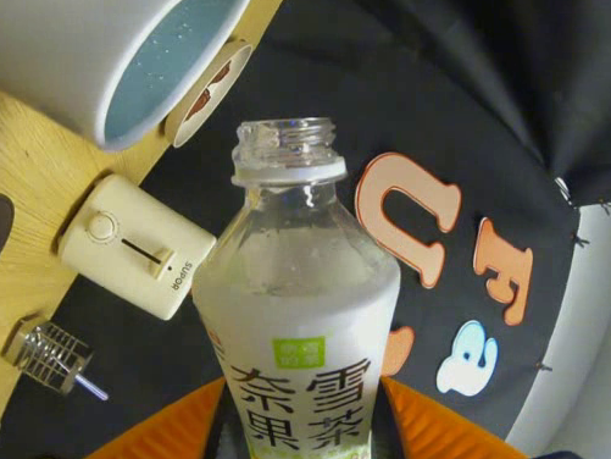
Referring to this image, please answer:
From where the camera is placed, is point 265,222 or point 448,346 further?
point 448,346

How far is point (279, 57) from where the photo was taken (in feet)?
2.800

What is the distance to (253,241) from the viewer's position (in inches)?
3.81

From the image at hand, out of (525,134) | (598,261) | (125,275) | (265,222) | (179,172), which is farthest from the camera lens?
(598,261)

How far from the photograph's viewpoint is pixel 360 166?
2.896 ft

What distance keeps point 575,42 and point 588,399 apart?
248.2 centimetres

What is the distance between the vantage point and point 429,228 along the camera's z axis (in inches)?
37.36

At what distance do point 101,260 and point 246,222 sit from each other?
333 mm

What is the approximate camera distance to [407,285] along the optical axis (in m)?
0.879

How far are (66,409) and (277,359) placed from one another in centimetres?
67.7

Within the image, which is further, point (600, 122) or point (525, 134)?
point (525, 134)

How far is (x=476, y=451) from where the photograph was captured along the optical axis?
8.6 centimetres

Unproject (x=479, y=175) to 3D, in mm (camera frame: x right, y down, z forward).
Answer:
(518, -181, 1099)

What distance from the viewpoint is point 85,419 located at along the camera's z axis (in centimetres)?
54.1

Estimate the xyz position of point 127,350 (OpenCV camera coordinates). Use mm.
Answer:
(-299, 237, 599)

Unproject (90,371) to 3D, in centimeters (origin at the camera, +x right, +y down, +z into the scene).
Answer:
(-36.0, 27.8, 56.4)

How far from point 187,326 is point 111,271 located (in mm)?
315

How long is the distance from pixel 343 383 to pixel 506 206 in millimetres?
1228

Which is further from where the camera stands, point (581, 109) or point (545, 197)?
point (545, 197)

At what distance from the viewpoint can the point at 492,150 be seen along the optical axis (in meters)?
1.160

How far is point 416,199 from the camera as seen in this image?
0.944 m

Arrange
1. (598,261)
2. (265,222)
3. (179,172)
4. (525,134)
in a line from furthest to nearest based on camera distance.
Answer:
(598,261)
(525,134)
(179,172)
(265,222)

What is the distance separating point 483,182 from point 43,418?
49.92 inches
